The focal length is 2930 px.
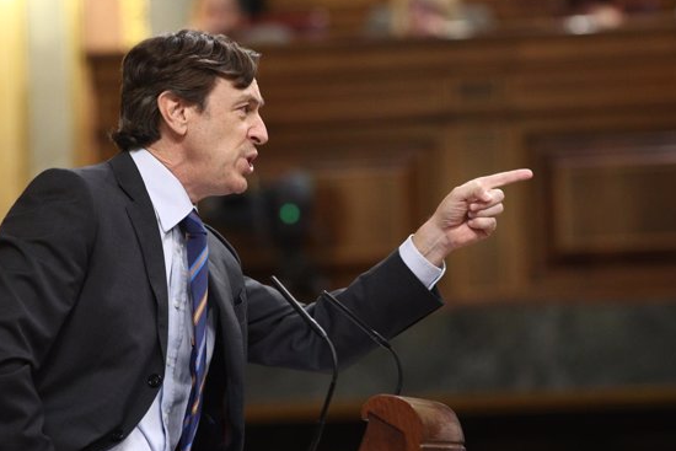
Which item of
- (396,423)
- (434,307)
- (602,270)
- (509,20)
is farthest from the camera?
(509,20)

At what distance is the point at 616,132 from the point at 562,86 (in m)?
0.28

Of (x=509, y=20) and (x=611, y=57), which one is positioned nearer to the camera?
(x=611, y=57)

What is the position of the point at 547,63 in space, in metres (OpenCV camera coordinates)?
(0.83, -0.64, 11.59)

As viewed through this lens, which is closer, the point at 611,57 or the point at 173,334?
the point at 173,334

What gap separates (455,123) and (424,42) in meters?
0.37

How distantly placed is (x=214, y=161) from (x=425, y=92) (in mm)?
6811

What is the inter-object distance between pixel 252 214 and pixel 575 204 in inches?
49.2

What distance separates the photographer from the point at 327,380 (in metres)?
10.9

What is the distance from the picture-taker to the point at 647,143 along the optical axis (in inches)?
449

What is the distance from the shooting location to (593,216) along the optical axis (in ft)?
37.0

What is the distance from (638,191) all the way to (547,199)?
35 cm

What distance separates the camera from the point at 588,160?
447 inches

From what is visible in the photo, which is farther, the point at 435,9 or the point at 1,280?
the point at 435,9

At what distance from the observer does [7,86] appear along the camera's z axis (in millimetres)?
11984

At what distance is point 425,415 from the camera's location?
3.97 m

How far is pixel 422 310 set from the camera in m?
5.02

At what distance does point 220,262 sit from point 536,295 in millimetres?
6249

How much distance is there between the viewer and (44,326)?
4306 mm

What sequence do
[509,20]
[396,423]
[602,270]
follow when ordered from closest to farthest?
[396,423] → [602,270] → [509,20]

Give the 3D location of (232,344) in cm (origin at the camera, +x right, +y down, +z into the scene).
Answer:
(-17, 20, 480)

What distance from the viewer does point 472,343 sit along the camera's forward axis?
36.2 feet

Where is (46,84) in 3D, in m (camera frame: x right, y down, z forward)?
(-1.20, -0.58, 12.08)
